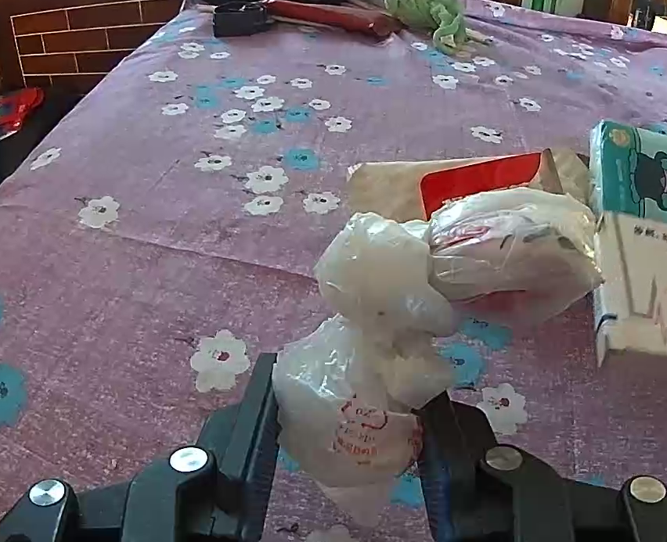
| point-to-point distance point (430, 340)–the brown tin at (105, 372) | Brown tin not visible |
| farther of point (582, 87) and point (587, 186) | Point (582, 87) |
| the knotted white plastic bag at (390, 317) depth (from camera) | 92 millimeters |
| purple flowered tablecloth position in the image | (163, 224) |
| point (539, 135) range from camera | 312 millimeters |
